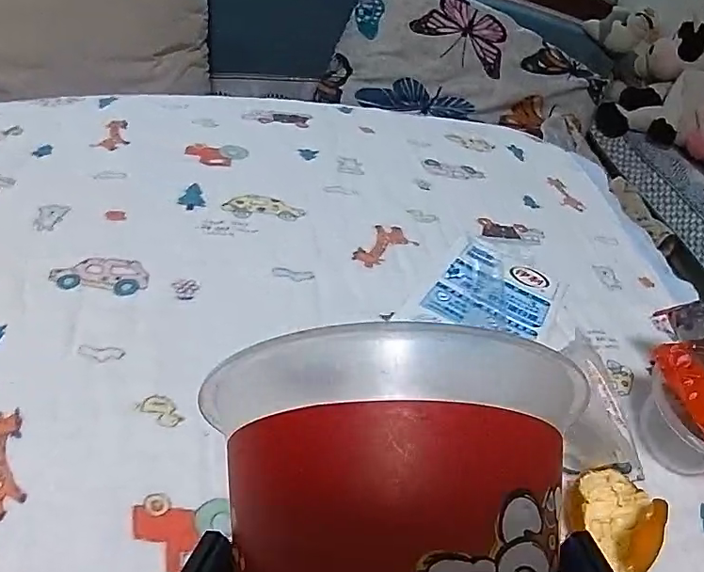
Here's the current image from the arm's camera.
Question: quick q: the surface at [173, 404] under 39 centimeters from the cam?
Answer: yep

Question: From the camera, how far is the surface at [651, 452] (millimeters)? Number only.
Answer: 264

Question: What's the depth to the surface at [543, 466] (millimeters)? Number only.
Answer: 98

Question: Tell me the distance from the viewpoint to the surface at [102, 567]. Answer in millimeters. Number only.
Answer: 171

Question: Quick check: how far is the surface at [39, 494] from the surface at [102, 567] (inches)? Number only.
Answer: 1.6

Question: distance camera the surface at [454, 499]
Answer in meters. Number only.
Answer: 0.086

